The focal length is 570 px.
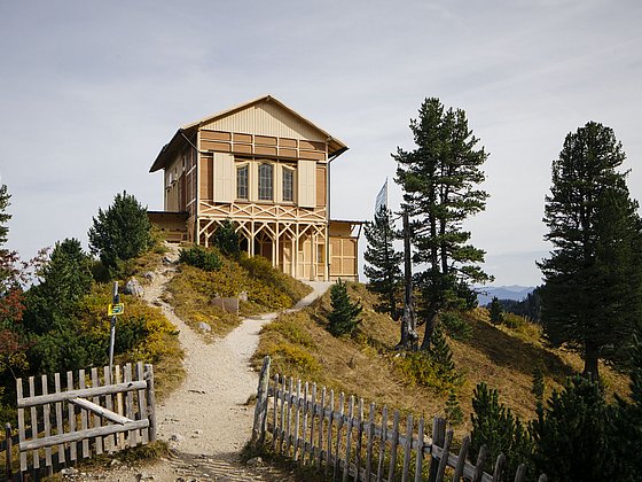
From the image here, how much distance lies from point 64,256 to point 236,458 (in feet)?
49.0

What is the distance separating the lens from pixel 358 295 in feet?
122

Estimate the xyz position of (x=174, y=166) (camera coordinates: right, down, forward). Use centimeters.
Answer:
(-1115, -564, 4313)

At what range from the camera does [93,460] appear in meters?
9.80

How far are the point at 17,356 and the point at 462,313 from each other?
28.2 m

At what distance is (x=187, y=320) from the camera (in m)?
23.9

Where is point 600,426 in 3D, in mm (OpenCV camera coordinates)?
(3021, 2005, 6219)

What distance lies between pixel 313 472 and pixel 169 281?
21.0 metres

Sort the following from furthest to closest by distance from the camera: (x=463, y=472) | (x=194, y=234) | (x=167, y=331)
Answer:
(x=194, y=234)
(x=167, y=331)
(x=463, y=472)

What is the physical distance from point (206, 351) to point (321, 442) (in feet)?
39.4

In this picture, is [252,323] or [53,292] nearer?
[53,292]

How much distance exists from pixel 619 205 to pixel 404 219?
1076cm

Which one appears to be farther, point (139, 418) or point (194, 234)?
point (194, 234)

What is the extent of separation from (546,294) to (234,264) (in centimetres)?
1708

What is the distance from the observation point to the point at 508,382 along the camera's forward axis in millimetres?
27280

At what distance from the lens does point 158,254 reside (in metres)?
32.2

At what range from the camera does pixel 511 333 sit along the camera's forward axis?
122 feet

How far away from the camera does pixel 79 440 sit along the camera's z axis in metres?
9.52

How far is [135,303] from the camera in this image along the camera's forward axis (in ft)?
79.5

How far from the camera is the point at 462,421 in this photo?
1734 centimetres

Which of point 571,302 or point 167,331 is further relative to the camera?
point 571,302

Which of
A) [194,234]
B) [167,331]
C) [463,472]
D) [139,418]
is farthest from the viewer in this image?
[194,234]

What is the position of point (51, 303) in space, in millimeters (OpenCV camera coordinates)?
(-9972, 2308, 20802)
